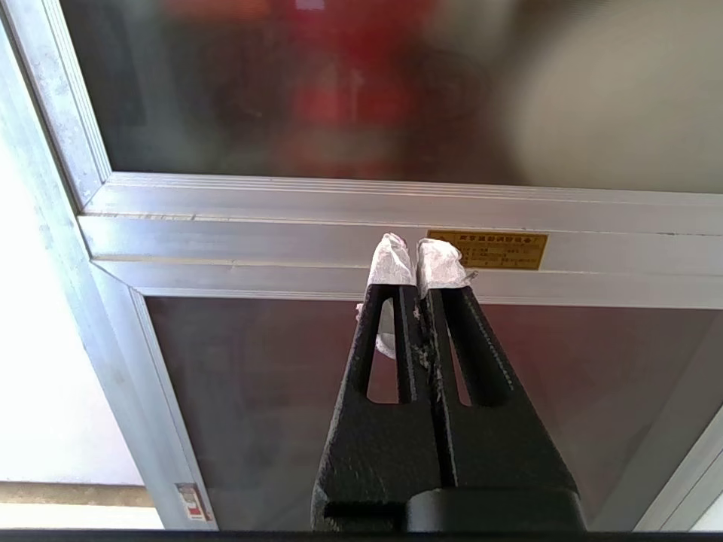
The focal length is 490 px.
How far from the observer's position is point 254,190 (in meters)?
0.352

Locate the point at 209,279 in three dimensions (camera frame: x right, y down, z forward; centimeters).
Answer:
(-12.1, 0.7, 38.8)

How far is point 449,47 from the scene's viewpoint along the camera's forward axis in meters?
0.298

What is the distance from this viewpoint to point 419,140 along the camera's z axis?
333 millimetres

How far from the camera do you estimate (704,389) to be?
46.9cm

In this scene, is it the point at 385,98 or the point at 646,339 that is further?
the point at 646,339

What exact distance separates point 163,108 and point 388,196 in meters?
0.164

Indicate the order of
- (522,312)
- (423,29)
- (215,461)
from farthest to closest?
1. (215,461)
2. (522,312)
3. (423,29)

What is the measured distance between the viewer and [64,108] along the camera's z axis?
32.1 cm

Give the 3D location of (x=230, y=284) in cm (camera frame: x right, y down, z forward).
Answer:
(-10.5, 1.0, 38.8)

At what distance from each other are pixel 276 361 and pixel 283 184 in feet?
0.573

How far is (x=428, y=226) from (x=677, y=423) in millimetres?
377

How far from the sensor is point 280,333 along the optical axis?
1.389 feet

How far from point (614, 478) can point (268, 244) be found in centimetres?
50.7

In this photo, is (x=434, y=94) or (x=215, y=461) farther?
(x=215, y=461)

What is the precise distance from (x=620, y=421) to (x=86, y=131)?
0.555m

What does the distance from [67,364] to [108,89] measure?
0.615 metres

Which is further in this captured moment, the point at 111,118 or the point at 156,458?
the point at 156,458

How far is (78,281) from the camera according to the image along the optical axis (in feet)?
1.284

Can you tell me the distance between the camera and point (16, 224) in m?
0.624

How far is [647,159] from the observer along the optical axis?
1.095ft

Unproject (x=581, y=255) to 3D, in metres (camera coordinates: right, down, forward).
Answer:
(0.168, -0.012, 0.364)

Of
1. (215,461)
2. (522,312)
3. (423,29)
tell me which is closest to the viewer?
(423,29)
